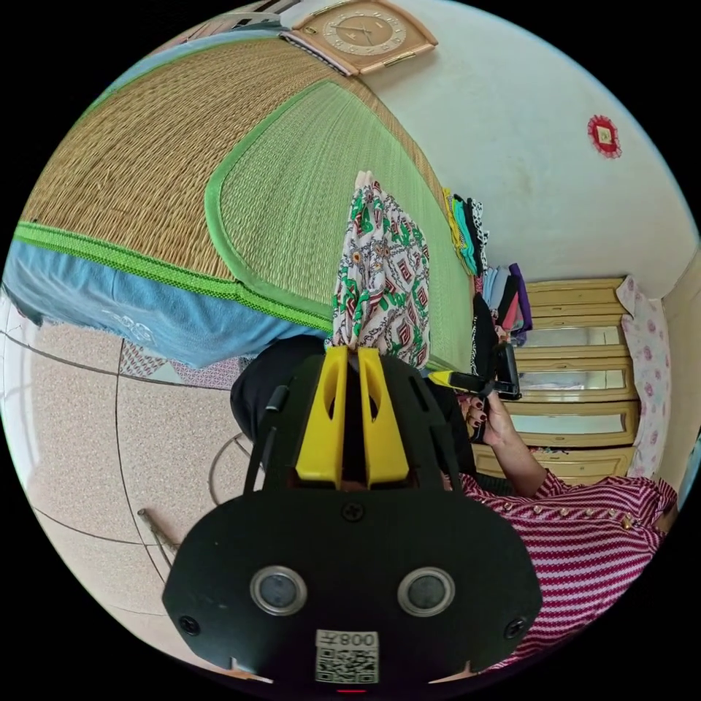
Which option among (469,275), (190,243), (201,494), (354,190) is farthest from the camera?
(469,275)

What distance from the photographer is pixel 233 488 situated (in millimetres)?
700

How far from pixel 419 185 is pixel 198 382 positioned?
1177 mm

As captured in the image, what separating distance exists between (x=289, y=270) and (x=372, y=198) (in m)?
0.257

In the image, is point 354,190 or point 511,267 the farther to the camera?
point 511,267

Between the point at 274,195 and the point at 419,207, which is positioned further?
the point at 419,207

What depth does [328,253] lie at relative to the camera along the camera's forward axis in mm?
270

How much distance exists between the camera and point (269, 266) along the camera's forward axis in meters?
0.201

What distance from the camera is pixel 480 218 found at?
2.986ft

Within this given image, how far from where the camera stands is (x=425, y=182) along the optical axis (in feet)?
2.326

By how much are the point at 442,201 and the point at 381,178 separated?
75.7cm

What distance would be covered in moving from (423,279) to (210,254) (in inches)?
19.19

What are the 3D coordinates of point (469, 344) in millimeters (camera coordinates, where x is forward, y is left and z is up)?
(1109, -681, 75)

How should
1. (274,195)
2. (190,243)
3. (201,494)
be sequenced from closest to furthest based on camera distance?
(190,243)
(274,195)
(201,494)

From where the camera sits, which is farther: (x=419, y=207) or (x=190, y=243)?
(x=419, y=207)

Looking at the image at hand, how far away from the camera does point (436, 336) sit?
2.021 ft

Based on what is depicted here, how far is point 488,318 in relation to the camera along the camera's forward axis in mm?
1295

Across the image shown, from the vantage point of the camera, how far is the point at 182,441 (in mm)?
565

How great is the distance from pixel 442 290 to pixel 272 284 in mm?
696

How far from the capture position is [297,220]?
230 millimetres

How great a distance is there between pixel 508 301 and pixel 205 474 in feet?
7.332

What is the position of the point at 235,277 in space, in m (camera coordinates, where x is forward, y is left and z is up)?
(0.171, 0.117, 0.077)

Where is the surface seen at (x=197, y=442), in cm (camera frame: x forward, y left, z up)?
(61.4, 61.7, -33.4)
